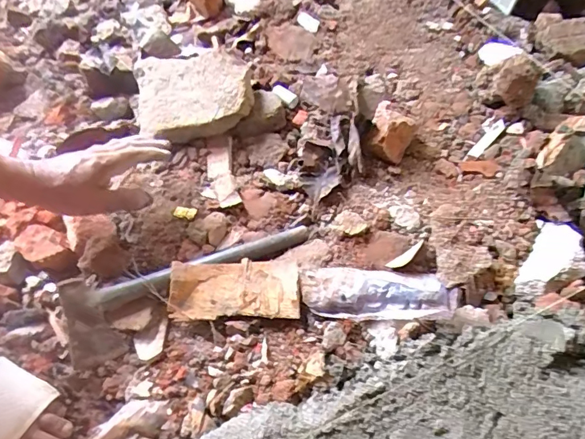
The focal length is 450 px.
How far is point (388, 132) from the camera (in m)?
0.584
